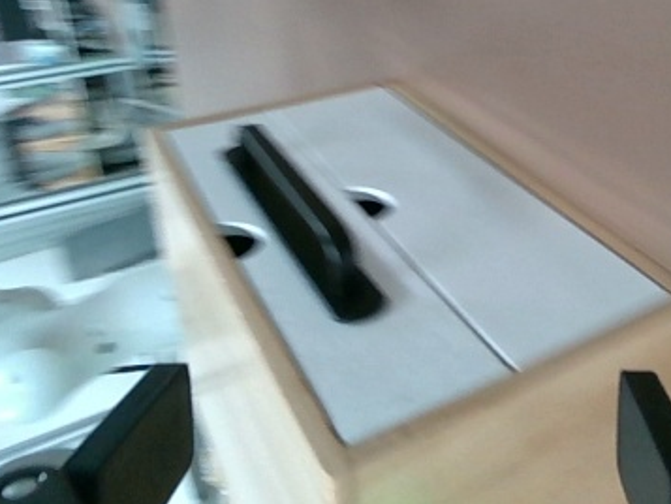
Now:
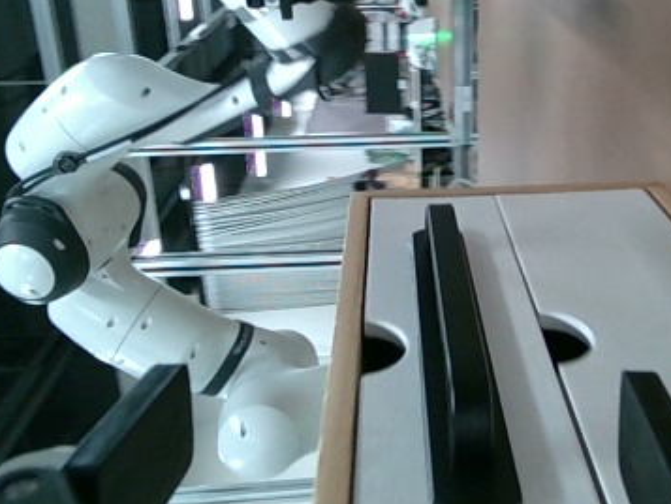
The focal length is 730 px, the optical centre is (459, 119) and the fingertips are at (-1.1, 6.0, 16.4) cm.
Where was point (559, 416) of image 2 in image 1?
[390, 250]
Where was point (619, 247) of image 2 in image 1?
[381, 133]
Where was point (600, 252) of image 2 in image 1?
[372, 140]
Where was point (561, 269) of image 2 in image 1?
[349, 156]
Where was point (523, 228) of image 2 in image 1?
[308, 131]
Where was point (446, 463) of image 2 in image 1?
[334, 292]
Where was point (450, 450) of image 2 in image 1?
[336, 283]
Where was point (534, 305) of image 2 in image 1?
[341, 185]
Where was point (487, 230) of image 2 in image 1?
[280, 138]
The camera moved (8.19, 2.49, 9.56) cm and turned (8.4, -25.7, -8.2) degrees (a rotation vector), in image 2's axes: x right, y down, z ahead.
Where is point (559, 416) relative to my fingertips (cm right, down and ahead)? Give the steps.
Same point in image 1: (390, 250)
Lens distortion: small
With the camera's turn undone = (390, 250) rotated by (-8.4, 25.7, 8.2) degrees = (703, 389)
Parallax in x = 703 - 559 = 144 px
Pixels from centre = 703 - 459 = 244 px
Depth = (focal length · move right - pixels from centre · move ahead) / parallax = (730 · 8.19 - 244 · 9.56) / 144 = (5978.7 - 2332.64) / 144 = 3646.06 / 144 = 25.3 cm
Right of the camera = (x - centre x) · depth / focal length = (559 - 459) · 25.3 / 730 = 3.5 cm
Down from the camera = (y - centre y) · depth / focal length = (416 - 119) · 25.3 / 730 = 10.3 cm
From the fingertips = (right, down, depth) - fingertips = (3.5, 10.3, 25.3) - (-1.1, 6.0, 16.4) = (4.6, 4.3, 8.9) cm
If I closed now, would that point be between the fingertips? no
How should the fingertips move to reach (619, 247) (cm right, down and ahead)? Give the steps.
Same point in image 1: (381, 133)
Lens distortion: small
With the camera's turn undone = (381, 133) rotated by (-8.4, 25.7, 8.2) degrees = (710, 259)
Parallax in x = 710 - 619 = 91 px
Pixels from centre = 710 - 459 = 251 px
Depth = (focal length · move right - pixels from centre · move ahead) / parallax = (730 · 8.19 - 251 · 9.56) / 91 = (5978.7 - 2399.56) / 91 = 3579.14 / 91 = 39.3 cm
Right of the camera = (x - centre x) · depth / focal length = (619 - 459) · 39.3 / 730 = 8.6 cm
Down from the camera = (y - centre y) · depth / focal length = (247 - 119) · 39.3 / 730 = 6.9 cm
From the fingertips = (right, down, depth) - fingertips = (8.6, 6.9, 39.3) - (-1.1, 6.0, 16.4) = (9.7, 0.9, 22.9) cm
If I closed now, would that point be between the fingertips? no
